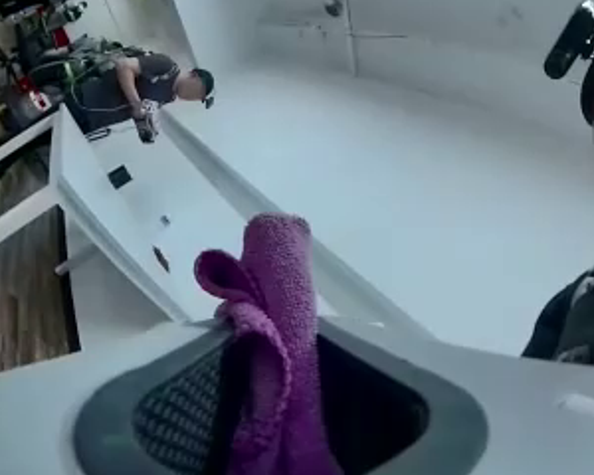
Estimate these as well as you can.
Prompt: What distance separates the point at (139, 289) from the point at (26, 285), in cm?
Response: 65.8 cm.

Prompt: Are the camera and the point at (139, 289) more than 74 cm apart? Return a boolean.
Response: True

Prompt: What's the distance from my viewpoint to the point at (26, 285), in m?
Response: 1.341 m.

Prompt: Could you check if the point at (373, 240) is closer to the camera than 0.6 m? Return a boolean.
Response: False

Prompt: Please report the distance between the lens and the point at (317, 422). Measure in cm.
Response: 9.4 cm.

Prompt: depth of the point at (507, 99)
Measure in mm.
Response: 1694 mm.

